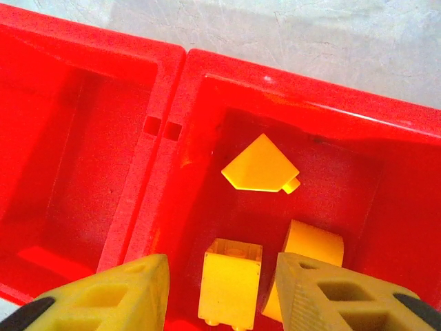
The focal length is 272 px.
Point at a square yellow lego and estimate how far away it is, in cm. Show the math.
Position in the image: (230, 282)
Edge pixels: (201, 281), (257, 288)
Span in the image = sqrt((257 - 201)^2 + (288 - 281)^2) = 56 px
Physical span ≈ 3.2 cm
Depth = focal length * physical span / span in the image = 272 * 3.2 / 56 = 15.5 cm
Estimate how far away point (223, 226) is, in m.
0.181
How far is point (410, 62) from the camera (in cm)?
16.0
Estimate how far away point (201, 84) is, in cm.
10.7
